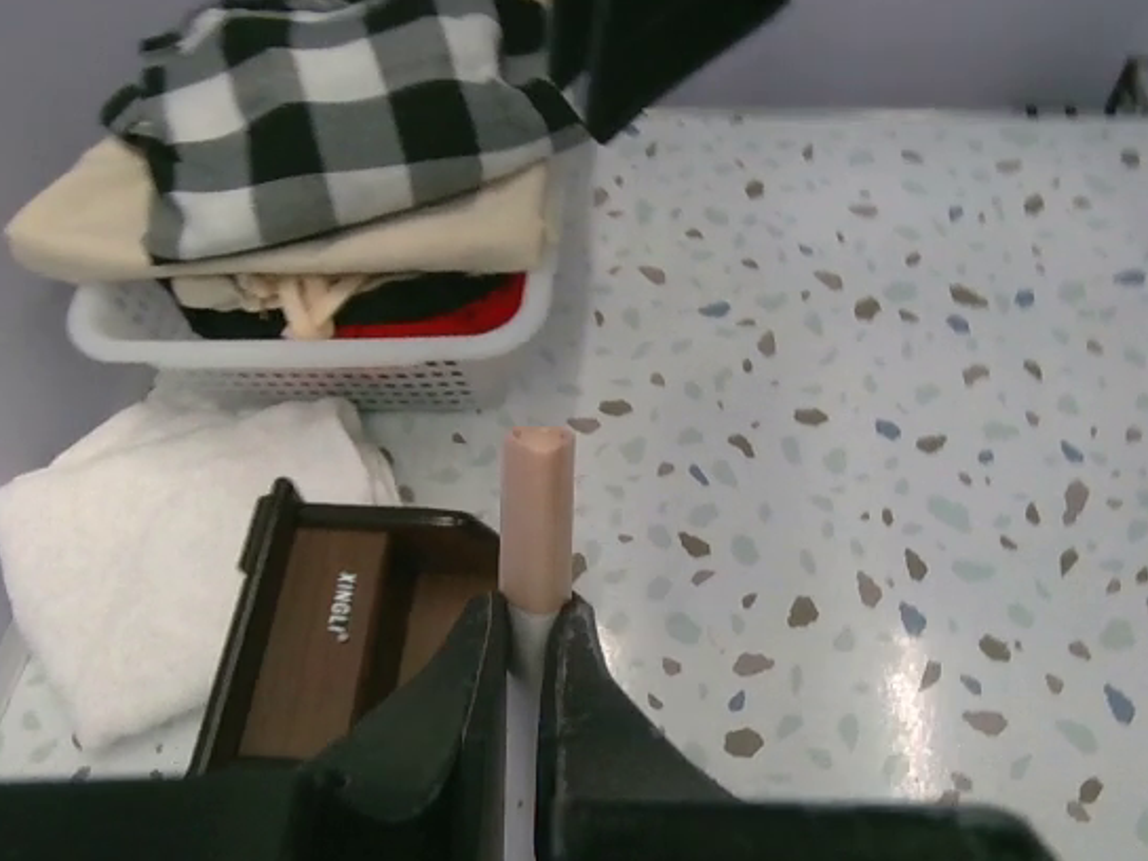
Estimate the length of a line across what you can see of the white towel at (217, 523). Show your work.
Actual size: about 20.5 cm
Edges: (28, 639), (360, 437)
Apparent size = sqrt((360 - 28)^2 + (639 - 437)^2) = 389 px
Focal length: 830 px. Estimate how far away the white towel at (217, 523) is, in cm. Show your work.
Distance = focal length * actual size / apparent size = 830 * 20.5 / 389 = 43.7 cm
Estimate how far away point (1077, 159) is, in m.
0.605
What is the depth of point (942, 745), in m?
0.399
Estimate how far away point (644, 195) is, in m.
0.617
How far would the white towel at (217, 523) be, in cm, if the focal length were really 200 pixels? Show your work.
Distance = focal length * actual size / apparent size = 200 * 20.5 / 389 = 10.5 cm
